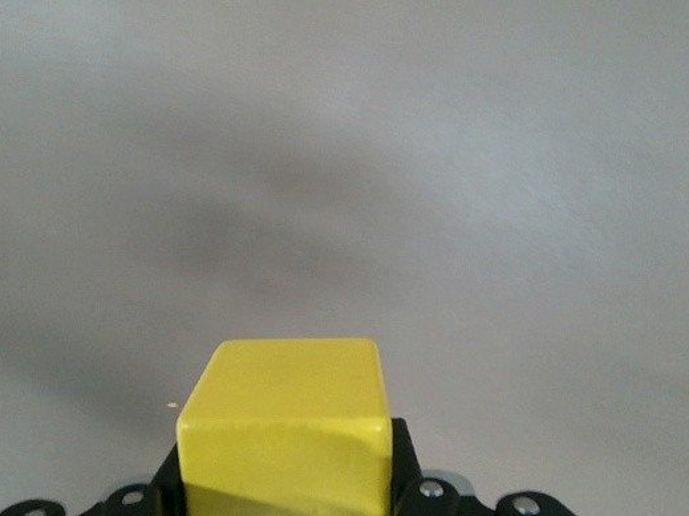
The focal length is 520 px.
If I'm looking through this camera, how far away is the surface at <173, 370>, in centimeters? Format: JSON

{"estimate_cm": 42.1}

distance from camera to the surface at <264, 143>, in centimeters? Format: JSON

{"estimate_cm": 38.2}

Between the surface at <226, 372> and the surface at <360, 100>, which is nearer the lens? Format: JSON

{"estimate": "surface at <226, 372>"}

